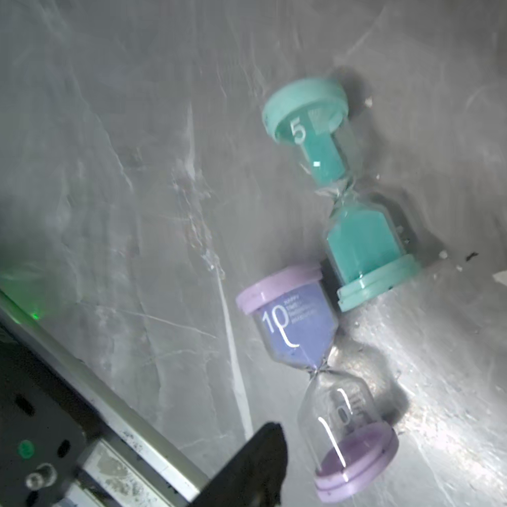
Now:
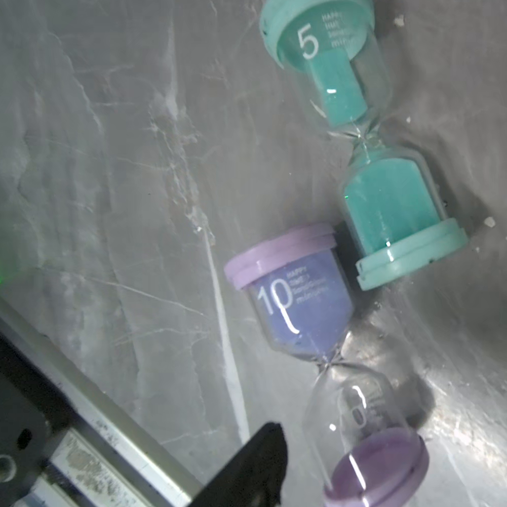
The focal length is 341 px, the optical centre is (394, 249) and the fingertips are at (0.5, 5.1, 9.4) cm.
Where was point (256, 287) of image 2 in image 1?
[260, 312]
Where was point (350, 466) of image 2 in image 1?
[336, 452]
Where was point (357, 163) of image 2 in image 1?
[336, 215]
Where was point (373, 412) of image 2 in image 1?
[356, 411]
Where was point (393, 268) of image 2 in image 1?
[363, 293]
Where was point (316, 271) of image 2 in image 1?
[307, 298]
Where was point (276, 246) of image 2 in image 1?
[276, 280]
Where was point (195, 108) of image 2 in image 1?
[209, 170]
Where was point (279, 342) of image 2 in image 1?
[279, 354]
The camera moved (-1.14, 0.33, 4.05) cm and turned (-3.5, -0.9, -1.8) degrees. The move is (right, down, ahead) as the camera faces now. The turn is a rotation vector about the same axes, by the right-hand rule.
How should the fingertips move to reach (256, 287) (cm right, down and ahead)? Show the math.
Same point in image 1: (260, 312)
Lens distortion: small
With the camera's turn undone = (260, 312) rotated by (3.5, 0.9, 1.8) degrees = (266, 286)
Shift in x = 266 - 256 = 10 px
Pixels from centre = 266 - 394 = -128 px
Depth = (focal length · move right - pixels from centre · move ahead) / shift = (341 · (-1.14) - (-128) · 4.05) / 10 = (-388.74 - (-518.4)) / 10 = 129.66 / 10 = 13.0 cm
Right of the camera = (x - centre x) · depth / focal length = (256 - 394) · 13.0 / 341 = -5.3 cm
Down from the camera = (y - centre y) · depth / focal length = (287 - 249) · 13.0 / 341 = 1.4 cm
Offset = (right, down, depth) - fingertips = (-5.3, 1.4, 13.0) - (0.5, 5.1, 9.4) = (-5.8, -3.7, 3.6) cm
Is that point where the fingertips would close? no
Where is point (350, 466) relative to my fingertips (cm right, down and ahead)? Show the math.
Same point in image 1: (336, 452)
Lens distortion: small
With the camera's turn undone = (336, 452) rotated by (3.5, 0.9, 1.8) degrees = (338, 423)
Shift in y = 423 - 466 = -43 px
Pixels from centre = 423 - 249 = 174 px
Depth = (focal length · move down - pixels from centre · move ahead) / shift = (341 · 0.33 - 174 · 4.05) / (-43) = (112.53 - 704.7) / (-43) = -592.17 / (-43) = 13.8 cm
Right of the camera ≈ -1.8 cm
Down from the camera ≈ 8.2 cm
Offset = (right, down, depth) - fingertips = (-1.8, 8.2, 13.8) - (0.5, 5.1, 9.4) = (-2.3, 3.1, 4.4) cm
Is that point where the fingertips would close? no
